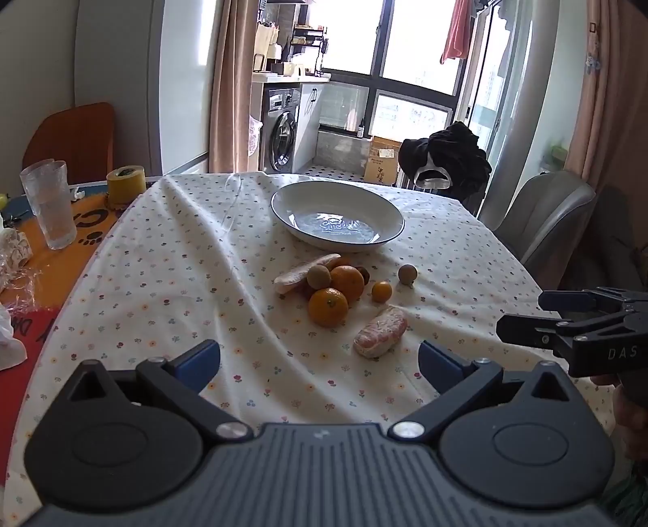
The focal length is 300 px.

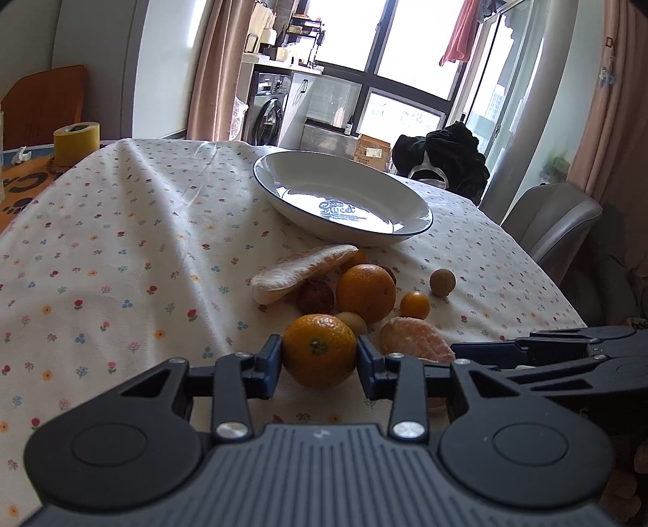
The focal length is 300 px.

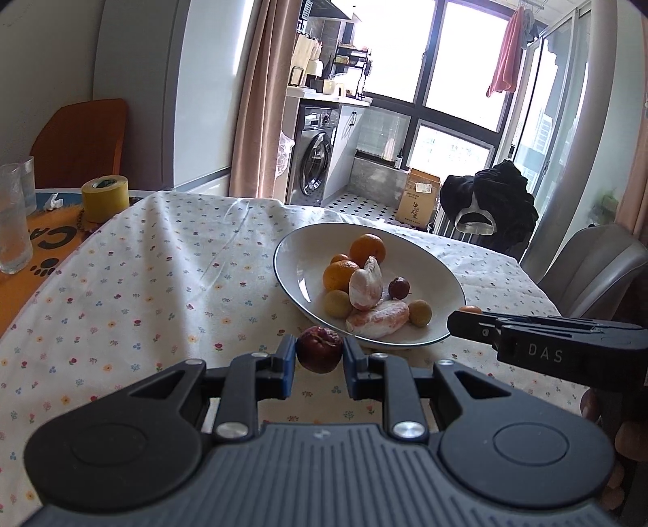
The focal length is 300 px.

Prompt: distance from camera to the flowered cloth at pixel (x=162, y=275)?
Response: 28.0 cm

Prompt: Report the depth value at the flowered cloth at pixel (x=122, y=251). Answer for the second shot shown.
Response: 20.4 cm

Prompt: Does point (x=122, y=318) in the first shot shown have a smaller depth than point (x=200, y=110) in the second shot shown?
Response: yep

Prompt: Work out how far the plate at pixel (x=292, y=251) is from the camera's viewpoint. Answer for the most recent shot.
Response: 32.7 cm

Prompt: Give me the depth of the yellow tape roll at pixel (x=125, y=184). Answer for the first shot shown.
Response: 45.5 cm

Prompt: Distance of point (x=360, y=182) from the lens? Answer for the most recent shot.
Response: 282.6 cm

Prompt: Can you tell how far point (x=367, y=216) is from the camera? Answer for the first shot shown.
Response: 50.6 cm

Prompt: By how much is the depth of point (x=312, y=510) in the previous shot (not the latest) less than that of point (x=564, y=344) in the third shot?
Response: 5.9 cm

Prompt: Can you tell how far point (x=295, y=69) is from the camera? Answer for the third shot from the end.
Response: 181.7 cm

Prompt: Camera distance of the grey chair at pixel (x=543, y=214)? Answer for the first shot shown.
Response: 101.1 cm

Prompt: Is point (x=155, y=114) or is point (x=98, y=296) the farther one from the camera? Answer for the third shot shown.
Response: point (x=155, y=114)

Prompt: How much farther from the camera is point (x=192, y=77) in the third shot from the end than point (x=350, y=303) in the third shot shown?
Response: 61.6 cm

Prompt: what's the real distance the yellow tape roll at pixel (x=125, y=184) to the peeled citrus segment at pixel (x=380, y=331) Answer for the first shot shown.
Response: 50.0 cm

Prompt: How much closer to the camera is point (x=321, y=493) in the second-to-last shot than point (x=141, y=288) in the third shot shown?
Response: 22.8 cm

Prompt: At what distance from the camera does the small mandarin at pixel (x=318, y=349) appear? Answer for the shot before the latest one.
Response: 13.1 cm

